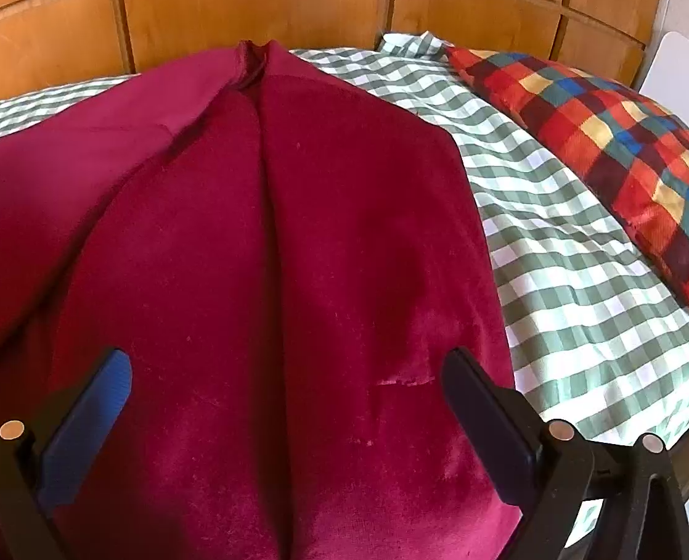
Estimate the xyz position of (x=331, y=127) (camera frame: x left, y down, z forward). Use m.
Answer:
(0.008, -0.119, 0.279)

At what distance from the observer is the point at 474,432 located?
9.5 centimetres

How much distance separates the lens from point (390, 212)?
235 mm

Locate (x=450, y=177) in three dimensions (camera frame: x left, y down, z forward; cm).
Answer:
(-7.8, -7.2, 26.0)

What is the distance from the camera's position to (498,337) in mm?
198

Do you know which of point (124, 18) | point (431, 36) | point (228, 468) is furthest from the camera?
point (431, 36)

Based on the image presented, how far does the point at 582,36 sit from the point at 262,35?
0.650m

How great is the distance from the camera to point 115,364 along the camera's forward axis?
98 mm

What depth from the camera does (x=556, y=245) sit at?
25.3cm

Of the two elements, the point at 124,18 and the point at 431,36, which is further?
the point at 431,36

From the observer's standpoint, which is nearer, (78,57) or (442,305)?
(442,305)

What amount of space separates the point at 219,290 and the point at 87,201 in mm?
117

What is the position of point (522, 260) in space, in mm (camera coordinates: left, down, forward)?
(-120, -11, 233)

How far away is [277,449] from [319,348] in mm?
51

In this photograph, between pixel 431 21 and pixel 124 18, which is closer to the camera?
pixel 124 18

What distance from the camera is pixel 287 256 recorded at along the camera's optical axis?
209 mm

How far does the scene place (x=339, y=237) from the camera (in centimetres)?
22.0

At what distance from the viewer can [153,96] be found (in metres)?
0.263

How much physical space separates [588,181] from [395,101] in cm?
21.4

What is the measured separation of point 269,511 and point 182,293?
11.5cm

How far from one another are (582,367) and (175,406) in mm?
226

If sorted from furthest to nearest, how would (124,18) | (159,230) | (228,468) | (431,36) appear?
(431,36) > (124,18) > (159,230) > (228,468)

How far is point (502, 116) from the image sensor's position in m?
0.340
